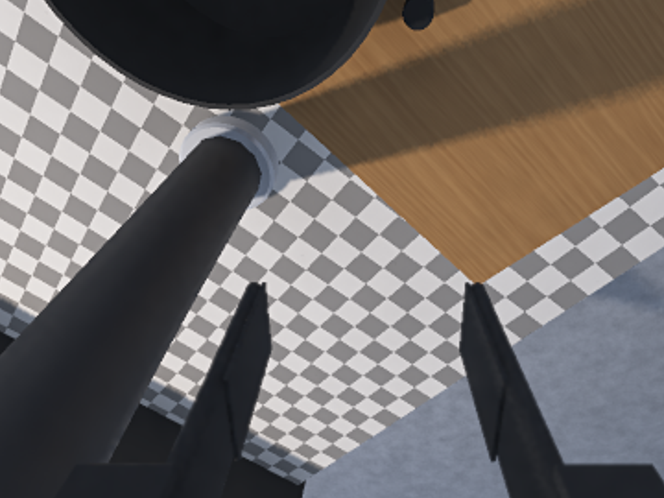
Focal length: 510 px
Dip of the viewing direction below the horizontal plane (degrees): 53 degrees
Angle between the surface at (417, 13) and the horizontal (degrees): 0 degrees
